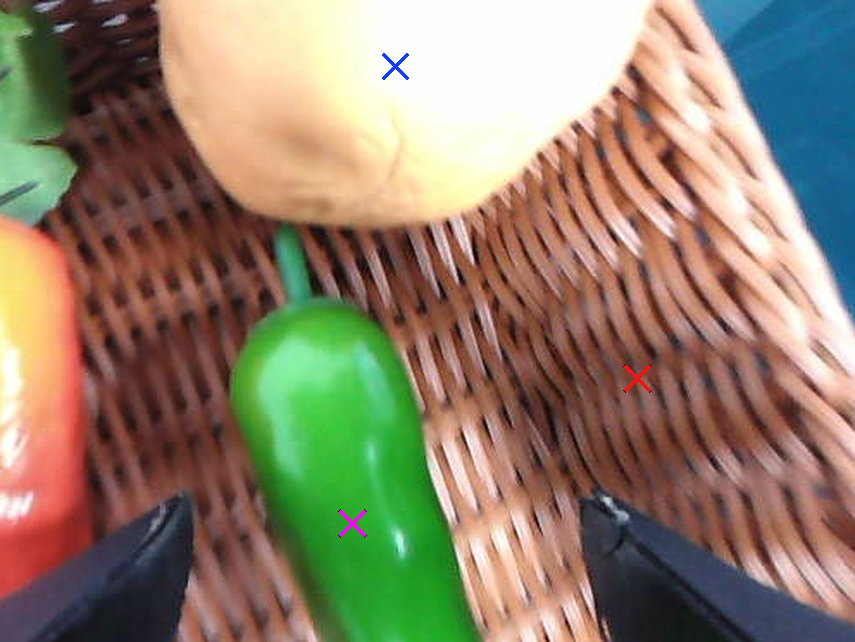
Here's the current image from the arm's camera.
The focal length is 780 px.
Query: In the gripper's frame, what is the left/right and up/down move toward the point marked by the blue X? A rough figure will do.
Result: 0 centimeters right / 7 centimeters up.
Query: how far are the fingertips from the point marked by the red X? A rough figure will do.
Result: 5 centimeters.
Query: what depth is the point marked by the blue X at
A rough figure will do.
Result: 11 centimeters.
